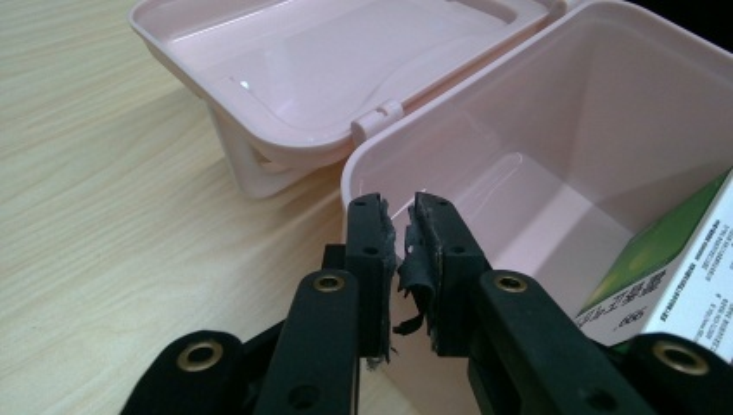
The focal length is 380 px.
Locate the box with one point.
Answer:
(555, 113)

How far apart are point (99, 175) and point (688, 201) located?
38.1cm

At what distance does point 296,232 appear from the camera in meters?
0.25

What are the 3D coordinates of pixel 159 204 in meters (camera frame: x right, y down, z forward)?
(-0.139, -0.002, 0.251)

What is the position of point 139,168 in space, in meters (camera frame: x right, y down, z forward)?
(-0.161, -0.028, 0.264)

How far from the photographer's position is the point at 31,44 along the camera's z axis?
0.32 metres

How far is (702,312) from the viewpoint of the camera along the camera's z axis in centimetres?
14.7

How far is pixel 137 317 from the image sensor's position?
212mm

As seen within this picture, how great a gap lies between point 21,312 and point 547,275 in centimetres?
31.8

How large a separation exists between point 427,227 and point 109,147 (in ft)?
0.90

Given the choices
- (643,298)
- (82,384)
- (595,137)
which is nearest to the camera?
(643,298)

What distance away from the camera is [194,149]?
278 millimetres

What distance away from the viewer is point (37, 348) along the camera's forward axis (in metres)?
0.20

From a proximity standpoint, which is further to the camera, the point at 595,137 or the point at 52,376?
the point at 595,137

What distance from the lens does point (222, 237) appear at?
0.800 feet

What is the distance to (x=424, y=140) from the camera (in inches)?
6.39

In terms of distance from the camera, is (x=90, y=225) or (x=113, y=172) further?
(x=113, y=172)

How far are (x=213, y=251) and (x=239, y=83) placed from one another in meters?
0.11
